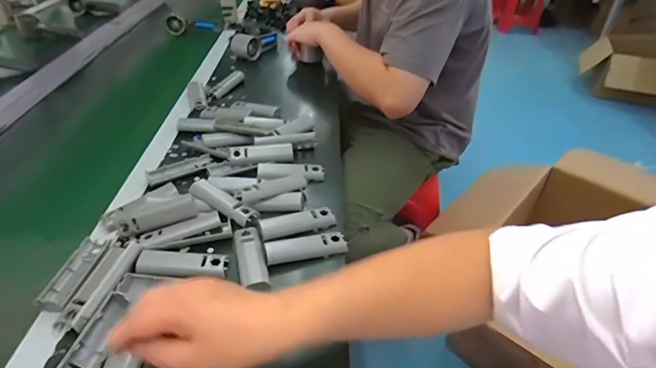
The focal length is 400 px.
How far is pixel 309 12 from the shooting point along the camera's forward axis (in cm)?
114.8

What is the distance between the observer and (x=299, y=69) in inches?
43.34

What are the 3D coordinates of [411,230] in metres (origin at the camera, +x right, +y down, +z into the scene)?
(0.266, 0.148, 1.277)

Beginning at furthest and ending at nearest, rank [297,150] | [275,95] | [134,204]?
[275,95], [297,150], [134,204]

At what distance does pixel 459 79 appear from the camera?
0.981 meters

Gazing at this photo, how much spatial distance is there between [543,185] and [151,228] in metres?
0.970

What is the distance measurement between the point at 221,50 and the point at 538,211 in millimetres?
972

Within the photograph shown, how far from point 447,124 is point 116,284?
820mm

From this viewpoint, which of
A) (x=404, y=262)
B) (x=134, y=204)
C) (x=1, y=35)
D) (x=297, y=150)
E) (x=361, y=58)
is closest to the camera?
(x=404, y=262)

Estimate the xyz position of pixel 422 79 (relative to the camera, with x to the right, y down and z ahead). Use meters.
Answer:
(0.187, -0.208, 0.791)

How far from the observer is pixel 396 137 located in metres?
0.987

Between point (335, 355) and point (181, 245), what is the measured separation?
0.770ft

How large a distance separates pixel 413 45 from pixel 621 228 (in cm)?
57.0

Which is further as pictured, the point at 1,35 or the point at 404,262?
the point at 1,35

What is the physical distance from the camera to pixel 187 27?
4.192ft

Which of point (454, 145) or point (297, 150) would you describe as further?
point (454, 145)

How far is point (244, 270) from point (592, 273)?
347 mm

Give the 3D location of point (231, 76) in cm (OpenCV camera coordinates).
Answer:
(-22.7, -25.2, 93.8)

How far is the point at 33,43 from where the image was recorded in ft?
4.341

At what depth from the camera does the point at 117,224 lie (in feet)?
1.705

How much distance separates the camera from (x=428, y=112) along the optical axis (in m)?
0.969

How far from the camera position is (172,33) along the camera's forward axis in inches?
50.81

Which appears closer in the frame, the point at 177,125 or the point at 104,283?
the point at 104,283
